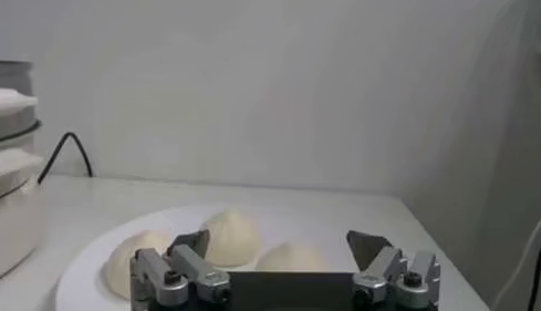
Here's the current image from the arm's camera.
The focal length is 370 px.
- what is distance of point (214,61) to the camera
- 624mm.
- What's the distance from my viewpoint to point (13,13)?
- 642mm.
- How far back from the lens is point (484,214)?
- 665mm.
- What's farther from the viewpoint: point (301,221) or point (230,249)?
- Point (301,221).
